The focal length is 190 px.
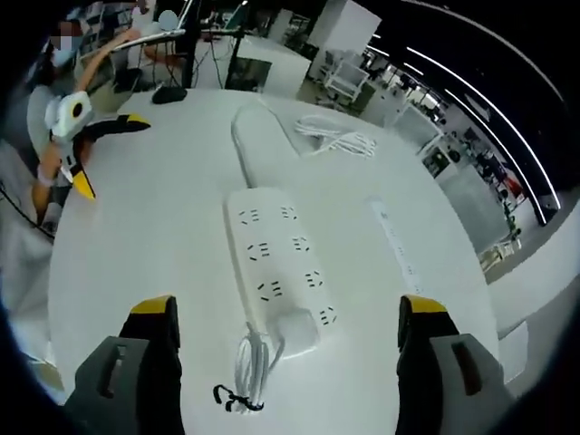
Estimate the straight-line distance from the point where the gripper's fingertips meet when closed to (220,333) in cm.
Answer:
11.5

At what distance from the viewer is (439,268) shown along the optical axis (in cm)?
34.8

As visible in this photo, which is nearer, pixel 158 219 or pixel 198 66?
pixel 158 219

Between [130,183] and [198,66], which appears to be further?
[198,66]

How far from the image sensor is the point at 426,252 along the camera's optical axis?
1.183 ft

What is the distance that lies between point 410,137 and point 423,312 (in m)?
1.82

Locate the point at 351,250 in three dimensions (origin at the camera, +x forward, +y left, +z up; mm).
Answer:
(289, -98, -52)

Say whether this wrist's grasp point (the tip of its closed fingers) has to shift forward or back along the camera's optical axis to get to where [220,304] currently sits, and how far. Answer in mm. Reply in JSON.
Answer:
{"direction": "forward", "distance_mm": 59}

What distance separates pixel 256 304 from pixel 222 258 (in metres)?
0.07

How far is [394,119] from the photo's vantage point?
137.8 centimetres

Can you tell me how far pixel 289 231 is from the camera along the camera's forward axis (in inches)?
9.20

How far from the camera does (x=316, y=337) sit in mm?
124

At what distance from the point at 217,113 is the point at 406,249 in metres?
0.52

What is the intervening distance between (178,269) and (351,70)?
10.077 ft

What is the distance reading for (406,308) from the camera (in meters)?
0.09

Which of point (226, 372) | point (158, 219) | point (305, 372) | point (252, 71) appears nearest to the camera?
point (226, 372)

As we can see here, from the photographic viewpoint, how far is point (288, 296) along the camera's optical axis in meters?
0.19

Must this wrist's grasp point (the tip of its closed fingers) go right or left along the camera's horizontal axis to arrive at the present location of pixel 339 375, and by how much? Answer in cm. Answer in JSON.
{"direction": "right", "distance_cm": 5.2}

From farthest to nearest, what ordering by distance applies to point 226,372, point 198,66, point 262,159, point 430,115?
point 430,115
point 198,66
point 262,159
point 226,372

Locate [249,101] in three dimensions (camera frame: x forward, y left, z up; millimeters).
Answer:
(461, 111, 326)

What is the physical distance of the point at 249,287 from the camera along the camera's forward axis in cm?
19.2

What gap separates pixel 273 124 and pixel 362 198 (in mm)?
268

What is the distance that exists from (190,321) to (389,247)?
0.34 meters

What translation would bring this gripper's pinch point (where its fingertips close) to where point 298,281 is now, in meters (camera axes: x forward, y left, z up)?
(0.071, 0.001, -0.013)

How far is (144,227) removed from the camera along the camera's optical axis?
0.19 meters

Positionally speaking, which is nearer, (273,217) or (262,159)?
(273,217)

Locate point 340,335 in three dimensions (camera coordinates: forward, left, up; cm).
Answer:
(20.7, -6.6, -15.2)
